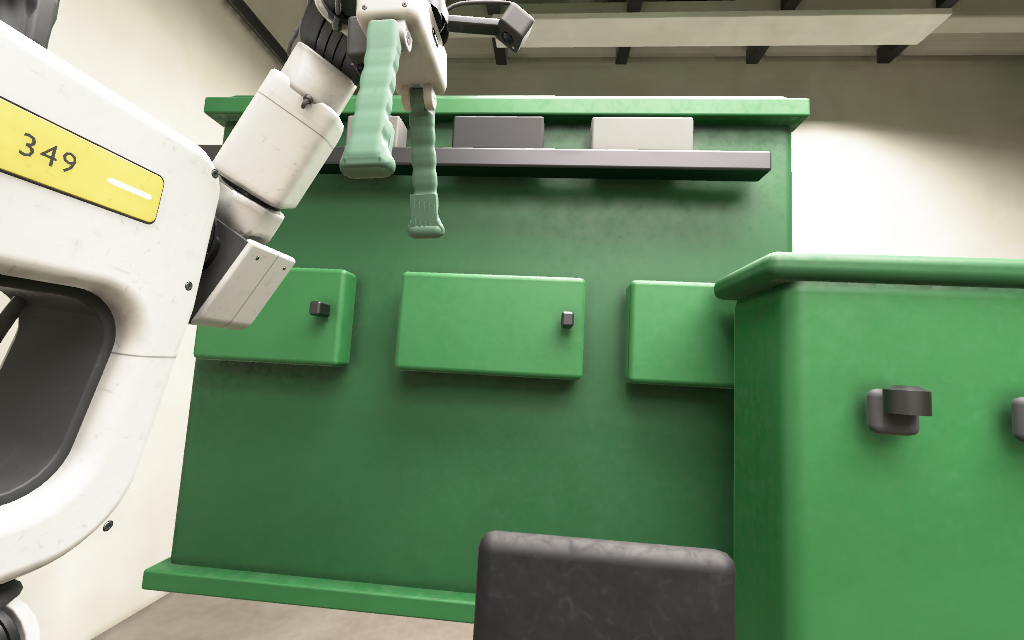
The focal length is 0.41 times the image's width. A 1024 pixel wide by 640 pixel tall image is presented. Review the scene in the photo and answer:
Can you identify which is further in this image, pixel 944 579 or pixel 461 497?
pixel 461 497

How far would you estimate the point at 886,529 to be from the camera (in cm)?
100.2

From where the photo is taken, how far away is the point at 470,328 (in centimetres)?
153.2

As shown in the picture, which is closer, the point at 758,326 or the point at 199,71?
the point at 758,326

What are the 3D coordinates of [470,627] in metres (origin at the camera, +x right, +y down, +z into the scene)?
(-0.203, 1.508, 2.185)

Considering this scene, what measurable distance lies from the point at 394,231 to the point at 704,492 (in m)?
1.465

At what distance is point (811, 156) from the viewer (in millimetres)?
3786

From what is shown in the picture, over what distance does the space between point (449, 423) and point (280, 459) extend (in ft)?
2.136

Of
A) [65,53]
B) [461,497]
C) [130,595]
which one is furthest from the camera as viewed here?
[130,595]

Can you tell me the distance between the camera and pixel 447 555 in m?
1.575

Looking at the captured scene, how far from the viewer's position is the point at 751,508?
47.55 inches

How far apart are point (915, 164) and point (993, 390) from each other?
3808 mm

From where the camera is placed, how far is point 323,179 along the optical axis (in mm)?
1764

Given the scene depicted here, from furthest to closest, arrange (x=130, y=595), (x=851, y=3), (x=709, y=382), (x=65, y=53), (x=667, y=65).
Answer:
(x=667, y=65), (x=851, y=3), (x=130, y=595), (x=65, y=53), (x=709, y=382)

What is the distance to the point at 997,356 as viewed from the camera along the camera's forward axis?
1.021 m

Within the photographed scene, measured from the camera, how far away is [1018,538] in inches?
38.56

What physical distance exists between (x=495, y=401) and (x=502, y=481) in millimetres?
282

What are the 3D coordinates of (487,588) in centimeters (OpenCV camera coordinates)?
(-4.4, 47.7, 79.2)

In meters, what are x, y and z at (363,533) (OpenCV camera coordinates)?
(-0.535, 0.770, 1.607)

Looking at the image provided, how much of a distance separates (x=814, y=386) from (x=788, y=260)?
30.3 centimetres

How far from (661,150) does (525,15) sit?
129.8cm

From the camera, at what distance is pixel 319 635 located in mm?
2060

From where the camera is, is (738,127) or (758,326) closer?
(758,326)
